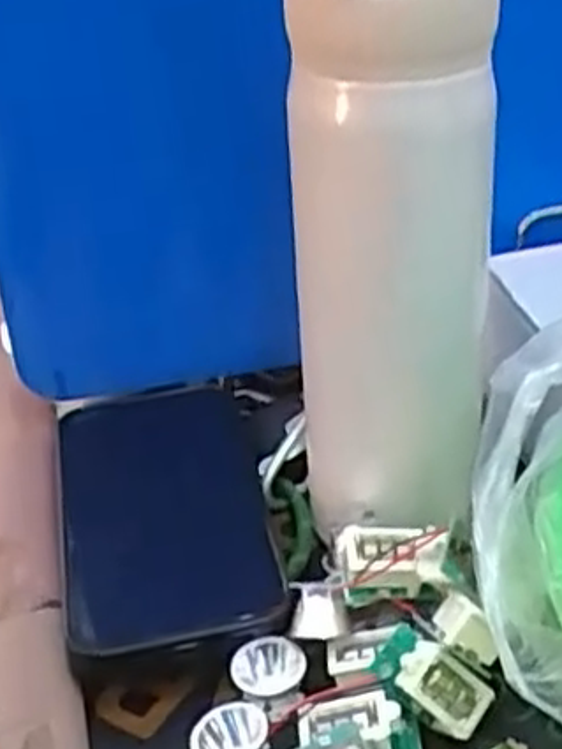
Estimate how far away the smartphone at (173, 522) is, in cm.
41.8
